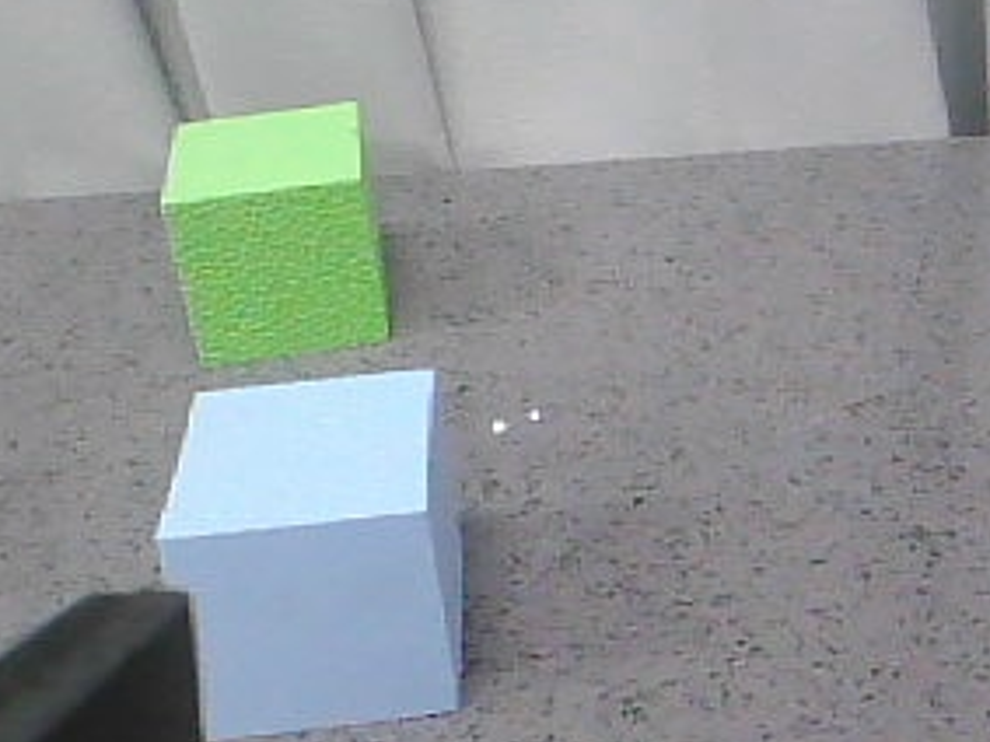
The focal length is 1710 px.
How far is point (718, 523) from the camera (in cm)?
46.9
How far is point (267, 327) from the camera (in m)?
0.555
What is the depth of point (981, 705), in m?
0.404
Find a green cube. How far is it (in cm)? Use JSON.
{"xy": [267, 204], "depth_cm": 53.2}
